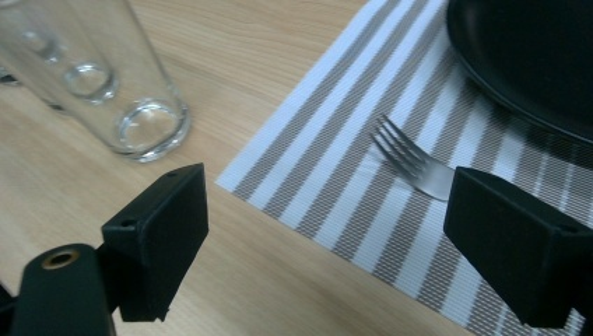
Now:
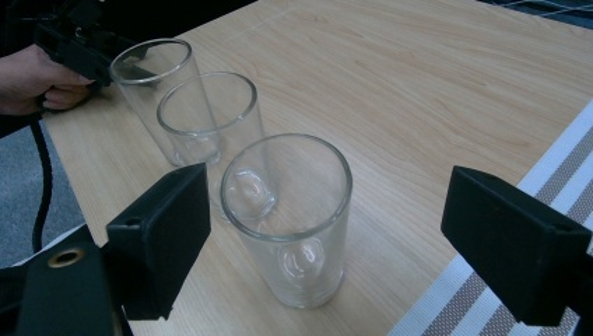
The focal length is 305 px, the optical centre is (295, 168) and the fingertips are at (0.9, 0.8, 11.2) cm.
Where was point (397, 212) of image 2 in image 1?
[245, 64]
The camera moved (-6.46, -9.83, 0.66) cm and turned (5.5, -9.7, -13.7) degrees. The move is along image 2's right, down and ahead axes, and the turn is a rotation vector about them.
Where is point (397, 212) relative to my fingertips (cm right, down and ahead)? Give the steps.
Match in image 1: (245, 64)
Lens distortion: small
With the camera's turn undone = (245, 64) rotated by (-5.5, 9.7, 13.7) degrees = (319, 94)
Shift in y = 94 - 212 = -118 px
Pixels from centre = 94 - 168 = -74 px
Depth = (focal length * move down - pixels from centre * move ahead) / shift = (305 * (-9.83) - (-74) * 0.66) / (-118) = (-2998.15 - (-48.84)) / (-118) = -2949.31 / (-118) = 25.0 cm
Right of the camera = (x - centre x) * depth / focal length = (397 - 295) * 25.0 / 305 = 8.4 cm
Down from the camera = (y - centre y) * depth / focal length = (212 - 168) * 25.0 / 305 = 3.6 cm
From the fingertips = (right, down, depth) - fingertips = (8.4, 3.6, 25.0) - (0.9, 0.8, 11.2) = (7.5, 2.8, 13.8) cm
Would the fingertips close on that exact spot? no
